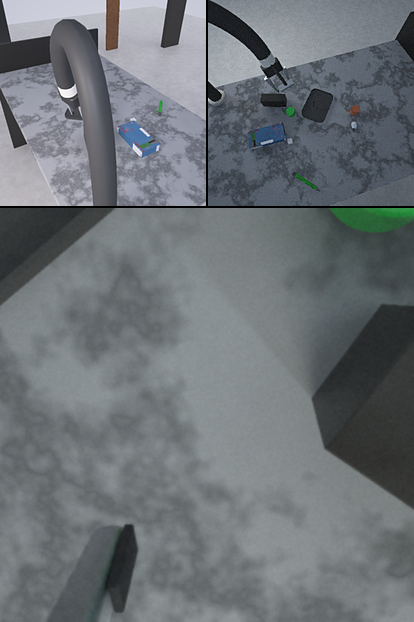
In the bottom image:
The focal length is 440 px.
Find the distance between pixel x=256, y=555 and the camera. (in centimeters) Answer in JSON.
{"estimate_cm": 19.8}
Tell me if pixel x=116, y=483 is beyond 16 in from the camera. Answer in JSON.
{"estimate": false}
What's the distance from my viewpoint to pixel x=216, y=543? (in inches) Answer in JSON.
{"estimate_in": 7.9}
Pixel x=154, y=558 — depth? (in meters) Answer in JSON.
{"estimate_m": 0.207}
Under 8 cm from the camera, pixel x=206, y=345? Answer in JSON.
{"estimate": false}
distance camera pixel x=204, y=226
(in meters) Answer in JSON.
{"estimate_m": 0.166}
